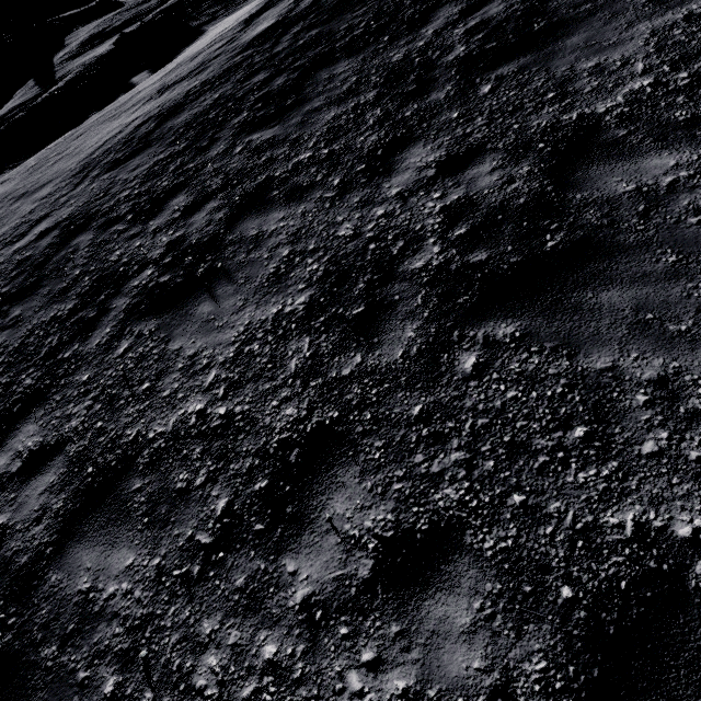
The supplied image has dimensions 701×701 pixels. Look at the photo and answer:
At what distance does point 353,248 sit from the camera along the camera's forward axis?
3.97 meters

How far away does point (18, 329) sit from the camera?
5.62 m

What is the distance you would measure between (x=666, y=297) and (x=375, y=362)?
225cm

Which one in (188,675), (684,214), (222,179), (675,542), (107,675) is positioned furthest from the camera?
(222,179)

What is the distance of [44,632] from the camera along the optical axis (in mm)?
2809

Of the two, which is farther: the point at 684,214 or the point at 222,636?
the point at 684,214

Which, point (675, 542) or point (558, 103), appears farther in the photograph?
point (558, 103)

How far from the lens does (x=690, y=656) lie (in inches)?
67.6

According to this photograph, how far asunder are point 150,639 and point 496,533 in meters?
2.56

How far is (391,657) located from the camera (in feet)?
6.77

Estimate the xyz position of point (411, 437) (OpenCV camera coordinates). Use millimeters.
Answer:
(467, 669, 2693)

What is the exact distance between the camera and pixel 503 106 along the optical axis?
173 inches

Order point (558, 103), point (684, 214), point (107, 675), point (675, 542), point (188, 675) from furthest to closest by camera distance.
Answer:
point (558, 103) > point (684, 214) > point (107, 675) > point (188, 675) > point (675, 542)

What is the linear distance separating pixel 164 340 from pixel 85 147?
10.4 metres

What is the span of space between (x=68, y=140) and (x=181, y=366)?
14400 millimetres

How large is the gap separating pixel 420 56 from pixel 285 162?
9.43ft

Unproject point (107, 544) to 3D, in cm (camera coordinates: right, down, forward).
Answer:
(-210, 168, 304)

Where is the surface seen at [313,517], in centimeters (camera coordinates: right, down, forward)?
(-27, 125, 261)

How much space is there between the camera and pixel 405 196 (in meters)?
4.12

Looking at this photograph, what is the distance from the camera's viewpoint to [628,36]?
4.23 metres

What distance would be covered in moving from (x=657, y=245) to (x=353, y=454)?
297 cm

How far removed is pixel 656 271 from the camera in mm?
2730

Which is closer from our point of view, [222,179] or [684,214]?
[684,214]
